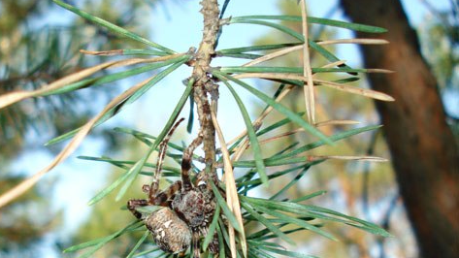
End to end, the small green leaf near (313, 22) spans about 41 millimeters.
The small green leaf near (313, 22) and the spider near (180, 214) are 65 millimeters apart.
